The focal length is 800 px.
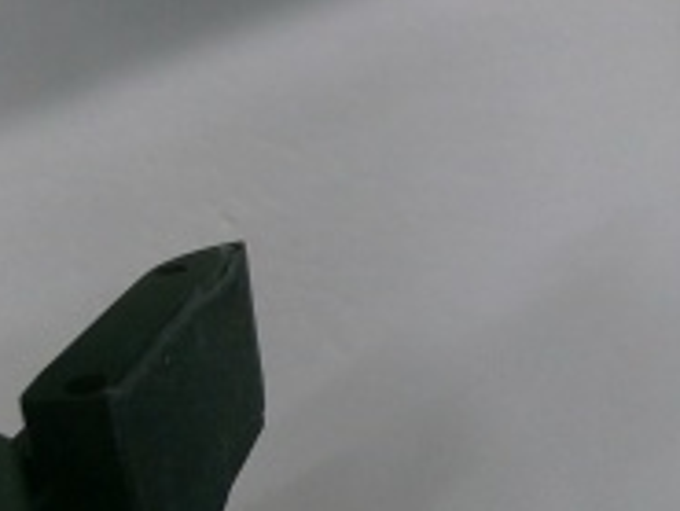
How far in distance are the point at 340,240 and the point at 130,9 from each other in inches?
2.96

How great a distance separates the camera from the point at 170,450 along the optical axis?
0.271ft

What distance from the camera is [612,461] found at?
14.0cm

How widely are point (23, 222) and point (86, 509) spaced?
10.2cm

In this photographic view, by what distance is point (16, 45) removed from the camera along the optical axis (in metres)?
0.19

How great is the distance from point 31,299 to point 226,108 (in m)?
0.06

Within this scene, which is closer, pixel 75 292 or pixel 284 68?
pixel 75 292

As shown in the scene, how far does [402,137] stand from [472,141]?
1.5 cm

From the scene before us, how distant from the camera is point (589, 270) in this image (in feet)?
0.52

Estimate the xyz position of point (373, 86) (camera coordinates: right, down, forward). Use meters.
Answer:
(0.008, -0.037, 0.181)

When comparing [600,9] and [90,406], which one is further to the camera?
[600,9]

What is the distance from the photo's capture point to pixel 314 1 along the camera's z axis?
19.3 centimetres

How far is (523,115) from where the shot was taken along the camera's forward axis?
17.7cm

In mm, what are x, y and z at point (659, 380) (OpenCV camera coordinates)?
(62, 24, 146)

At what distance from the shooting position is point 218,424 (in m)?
0.10

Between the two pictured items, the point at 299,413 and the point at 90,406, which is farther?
the point at 299,413

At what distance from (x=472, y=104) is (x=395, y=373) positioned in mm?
65

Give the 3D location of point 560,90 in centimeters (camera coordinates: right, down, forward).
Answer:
(5.1, -3.8, 18.0)

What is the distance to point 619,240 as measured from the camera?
6.35 inches

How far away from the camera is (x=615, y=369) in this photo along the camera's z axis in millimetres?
148

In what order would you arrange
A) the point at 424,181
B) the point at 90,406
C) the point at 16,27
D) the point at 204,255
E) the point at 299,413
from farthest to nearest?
the point at 16,27 → the point at 424,181 → the point at 299,413 → the point at 204,255 → the point at 90,406

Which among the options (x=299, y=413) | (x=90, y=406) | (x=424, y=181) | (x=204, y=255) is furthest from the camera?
(x=424, y=181)

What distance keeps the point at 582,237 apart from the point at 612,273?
0.01m
